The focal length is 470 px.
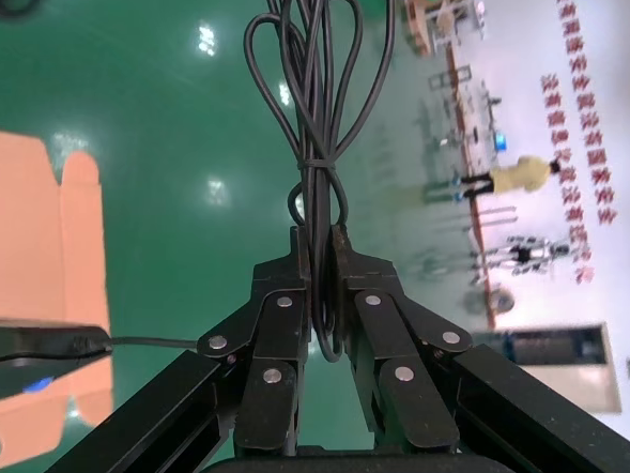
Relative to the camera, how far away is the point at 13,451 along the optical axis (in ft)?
1.290

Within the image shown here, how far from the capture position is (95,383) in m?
0.473

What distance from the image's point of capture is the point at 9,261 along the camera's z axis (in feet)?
1.348

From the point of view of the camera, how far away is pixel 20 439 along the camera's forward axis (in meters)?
0.400

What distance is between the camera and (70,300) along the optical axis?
462mm

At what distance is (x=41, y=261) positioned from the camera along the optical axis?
43.6cm

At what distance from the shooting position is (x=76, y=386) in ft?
1.489

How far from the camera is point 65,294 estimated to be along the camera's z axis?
1.500ft

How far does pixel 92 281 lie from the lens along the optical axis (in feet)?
1.610
